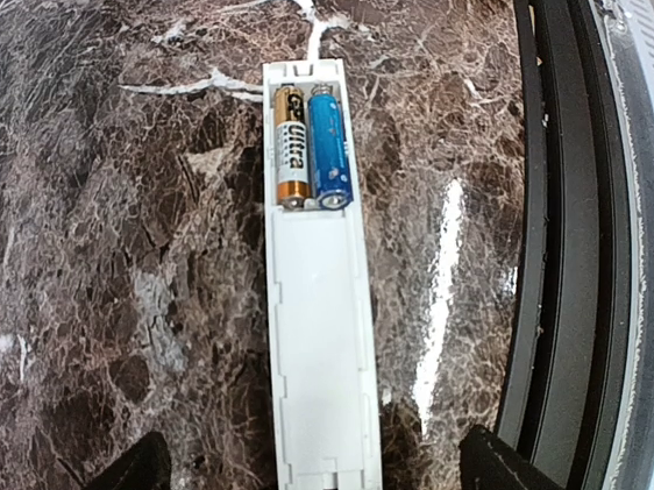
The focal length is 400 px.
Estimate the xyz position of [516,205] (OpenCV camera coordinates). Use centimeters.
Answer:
(7.5, -1.5, 14.6)

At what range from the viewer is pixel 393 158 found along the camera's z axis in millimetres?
149

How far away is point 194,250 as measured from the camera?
5.37 inches

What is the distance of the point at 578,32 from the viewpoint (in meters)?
0.180

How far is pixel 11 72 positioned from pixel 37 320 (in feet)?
0.476

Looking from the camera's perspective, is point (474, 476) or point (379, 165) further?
point (379, 165)

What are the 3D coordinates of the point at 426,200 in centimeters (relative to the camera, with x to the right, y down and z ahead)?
(3.7, -1.6, 14.5)

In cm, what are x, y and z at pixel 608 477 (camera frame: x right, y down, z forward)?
(11.5, 9.3, 11.5)

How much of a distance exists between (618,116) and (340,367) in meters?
0.185

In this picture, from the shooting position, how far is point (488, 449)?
7.6 cm

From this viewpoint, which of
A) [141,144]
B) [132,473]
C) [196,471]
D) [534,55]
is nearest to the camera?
[132,473]

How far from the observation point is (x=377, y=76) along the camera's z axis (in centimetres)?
16.0

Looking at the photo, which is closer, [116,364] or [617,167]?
[116,364]

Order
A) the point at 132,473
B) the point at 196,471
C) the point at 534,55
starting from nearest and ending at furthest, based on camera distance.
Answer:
the point at 132,473 → the point at 196,471 → the point at 534,55

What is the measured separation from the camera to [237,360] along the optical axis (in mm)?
127

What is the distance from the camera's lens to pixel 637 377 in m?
0.125

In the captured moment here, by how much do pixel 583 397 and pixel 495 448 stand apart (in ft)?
0.268

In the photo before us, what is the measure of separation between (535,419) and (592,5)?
0.242 metres

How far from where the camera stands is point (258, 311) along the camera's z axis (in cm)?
13.2

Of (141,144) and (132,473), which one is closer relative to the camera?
(132,473)

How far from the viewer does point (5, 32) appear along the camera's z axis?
169 millimetres

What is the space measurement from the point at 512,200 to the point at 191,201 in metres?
0.124

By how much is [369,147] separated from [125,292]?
0.349 ft
